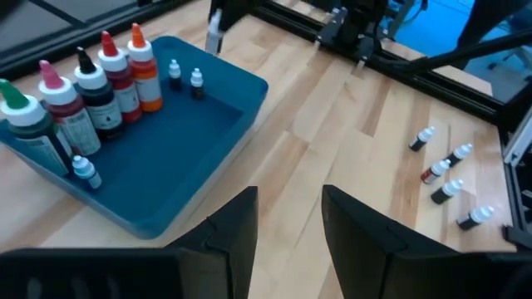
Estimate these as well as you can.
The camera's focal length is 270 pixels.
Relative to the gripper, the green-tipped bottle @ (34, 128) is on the left.
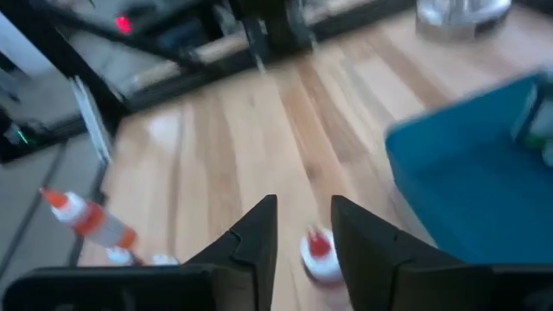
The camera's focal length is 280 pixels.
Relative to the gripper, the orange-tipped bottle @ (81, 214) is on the left.
